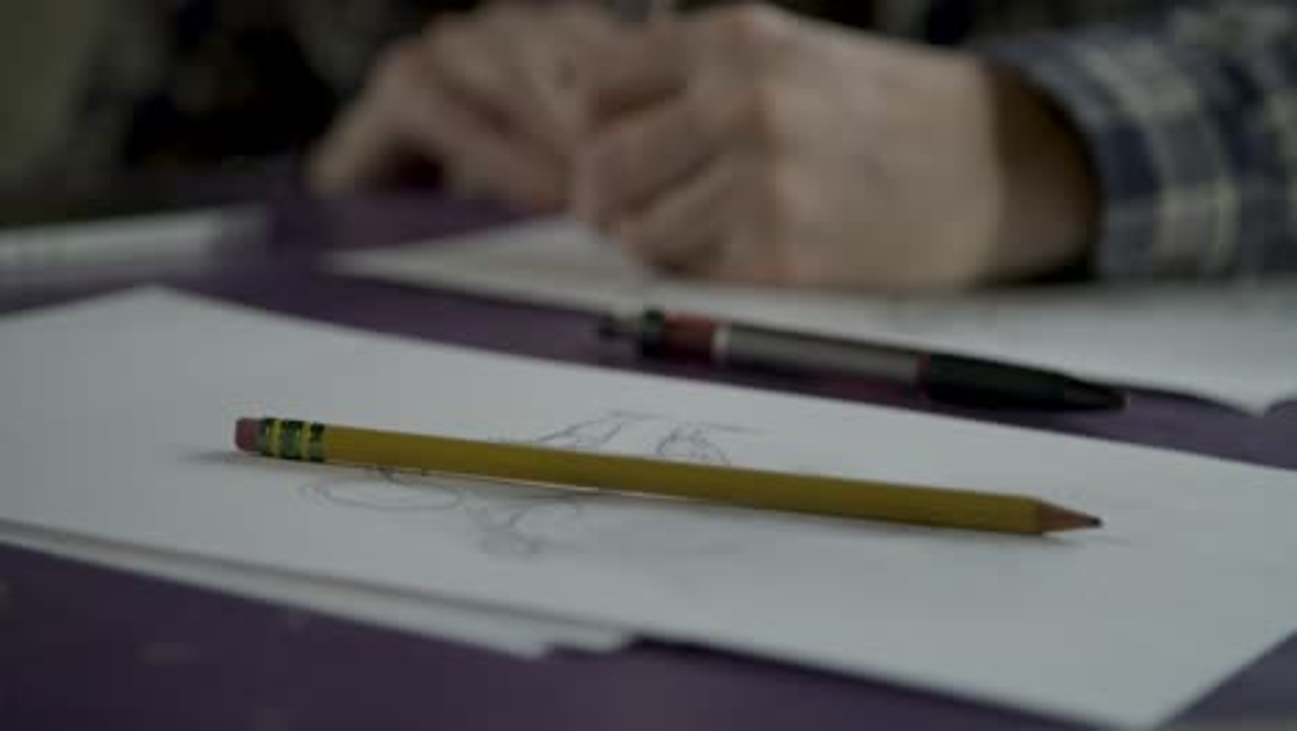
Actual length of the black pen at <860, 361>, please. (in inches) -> 5.3
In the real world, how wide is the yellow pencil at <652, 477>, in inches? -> 0.3
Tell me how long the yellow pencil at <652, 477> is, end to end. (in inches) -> 7.2
